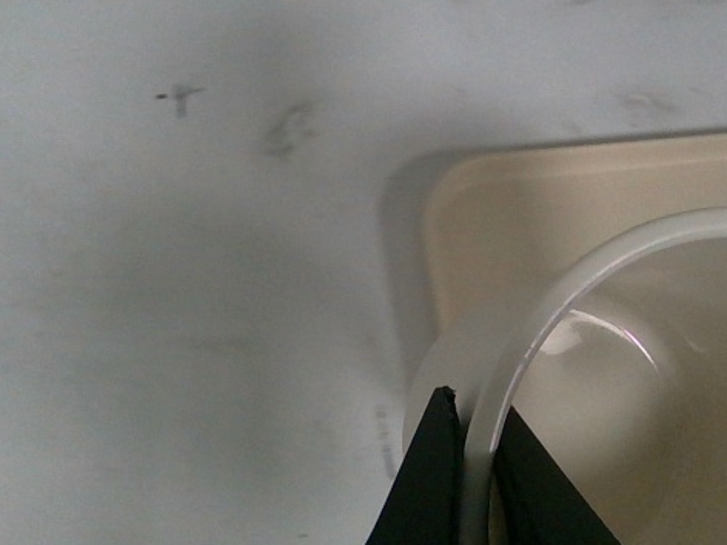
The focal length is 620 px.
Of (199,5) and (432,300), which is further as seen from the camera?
(199,5)

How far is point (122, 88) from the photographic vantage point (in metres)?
0.255

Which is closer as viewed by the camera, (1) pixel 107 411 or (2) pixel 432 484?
(2) pixel 432 484

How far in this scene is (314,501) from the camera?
0.738ft

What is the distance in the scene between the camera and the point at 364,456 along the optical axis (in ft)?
0.759

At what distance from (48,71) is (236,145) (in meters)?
0.080

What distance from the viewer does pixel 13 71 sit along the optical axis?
250 millimetres

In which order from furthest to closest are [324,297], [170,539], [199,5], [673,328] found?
[199,5] > [324,297] > [170,539] > [673,328]

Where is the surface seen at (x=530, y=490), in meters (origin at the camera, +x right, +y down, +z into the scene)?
(0.020, 0.027, 0.074)

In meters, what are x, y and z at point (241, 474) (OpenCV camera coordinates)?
(-0.044, 0.073, 0.224)

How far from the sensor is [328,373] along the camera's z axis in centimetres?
23.7

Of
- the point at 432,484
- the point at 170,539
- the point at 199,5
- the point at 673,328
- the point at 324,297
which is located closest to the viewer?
the point at 432,484

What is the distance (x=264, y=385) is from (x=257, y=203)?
0.072 m

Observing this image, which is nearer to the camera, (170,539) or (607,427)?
(607,427)

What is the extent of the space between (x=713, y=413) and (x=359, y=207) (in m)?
0.153

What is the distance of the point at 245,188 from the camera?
0.252m

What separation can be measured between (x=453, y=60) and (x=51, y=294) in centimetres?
19.5

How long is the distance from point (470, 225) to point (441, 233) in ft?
0.045

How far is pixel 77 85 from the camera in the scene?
9.95 inches

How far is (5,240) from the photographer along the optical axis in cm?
23.4

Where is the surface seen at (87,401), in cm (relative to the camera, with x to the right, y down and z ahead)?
(-9.8, 4.6, 22.4)

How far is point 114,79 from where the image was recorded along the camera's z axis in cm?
25.6

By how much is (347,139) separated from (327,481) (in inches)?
5.45
